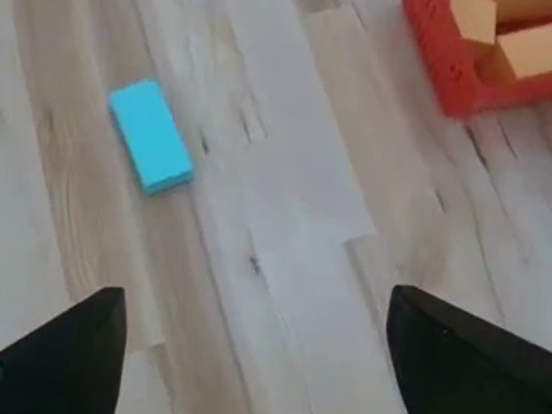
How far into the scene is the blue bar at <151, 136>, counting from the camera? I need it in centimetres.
I'd estimate 31.1 cm.
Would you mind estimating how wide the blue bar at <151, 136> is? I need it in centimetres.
Looks like 2.9 cm.
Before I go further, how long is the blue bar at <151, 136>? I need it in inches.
About 2.5 in, I think.
